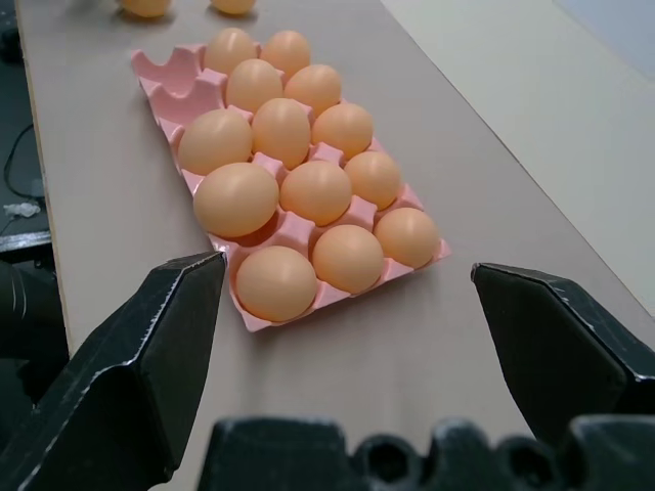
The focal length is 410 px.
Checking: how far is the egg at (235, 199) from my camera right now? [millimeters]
209

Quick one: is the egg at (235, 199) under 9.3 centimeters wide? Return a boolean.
True

